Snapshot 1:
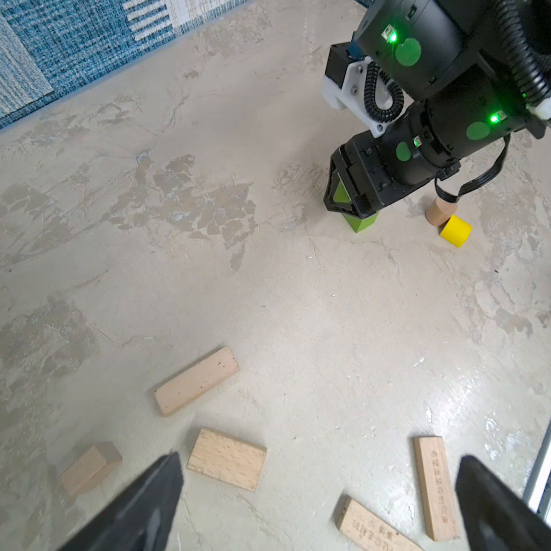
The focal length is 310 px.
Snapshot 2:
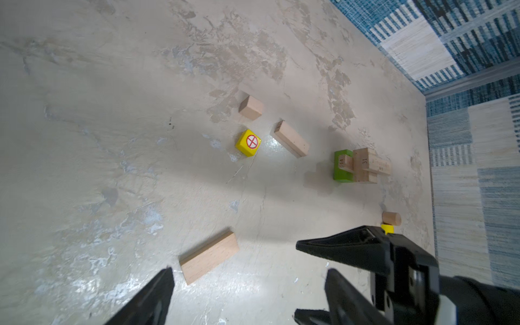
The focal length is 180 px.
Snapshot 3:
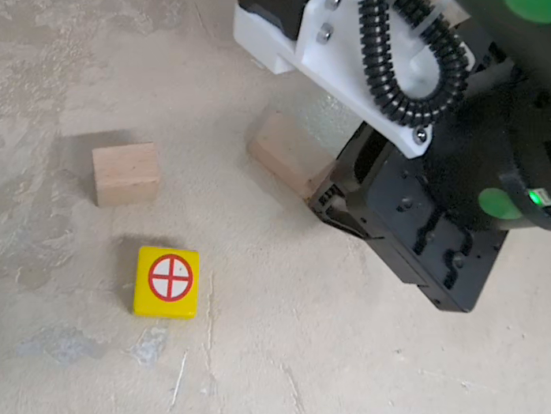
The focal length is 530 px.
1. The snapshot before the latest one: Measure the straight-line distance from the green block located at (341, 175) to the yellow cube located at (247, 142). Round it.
about 23 cm
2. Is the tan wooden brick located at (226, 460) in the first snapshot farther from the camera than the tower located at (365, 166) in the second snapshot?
no
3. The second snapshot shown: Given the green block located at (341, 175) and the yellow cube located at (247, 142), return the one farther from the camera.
the green block
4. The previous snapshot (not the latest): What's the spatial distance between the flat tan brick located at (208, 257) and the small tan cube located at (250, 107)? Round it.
about 20 cm
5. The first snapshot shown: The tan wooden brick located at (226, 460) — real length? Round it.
about 6 cm
